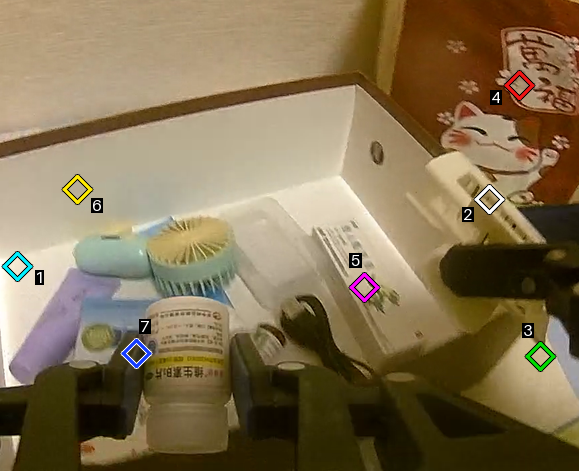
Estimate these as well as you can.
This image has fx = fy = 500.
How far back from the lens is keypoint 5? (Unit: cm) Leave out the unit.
37.4
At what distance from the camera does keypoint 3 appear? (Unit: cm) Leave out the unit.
37.5
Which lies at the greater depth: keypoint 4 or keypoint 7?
keypoint 4
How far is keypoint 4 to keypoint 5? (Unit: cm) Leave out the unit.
23.7
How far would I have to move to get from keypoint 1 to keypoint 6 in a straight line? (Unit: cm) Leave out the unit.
9.0
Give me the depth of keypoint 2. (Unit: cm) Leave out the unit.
19.7
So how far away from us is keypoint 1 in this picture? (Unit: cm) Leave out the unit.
37.6
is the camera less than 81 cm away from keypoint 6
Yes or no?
Yes
